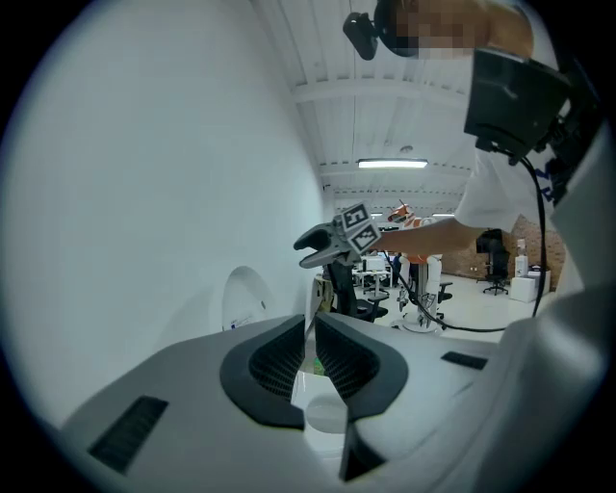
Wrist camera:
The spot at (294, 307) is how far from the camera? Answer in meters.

Around 1.25 m

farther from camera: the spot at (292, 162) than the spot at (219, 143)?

Yes

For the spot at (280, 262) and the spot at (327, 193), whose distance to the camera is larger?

The spot at (327, 193)

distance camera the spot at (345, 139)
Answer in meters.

Around 2.00 m

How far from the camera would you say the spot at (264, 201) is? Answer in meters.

Around 0.80 m

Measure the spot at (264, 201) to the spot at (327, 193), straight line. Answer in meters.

Around 3.12 m

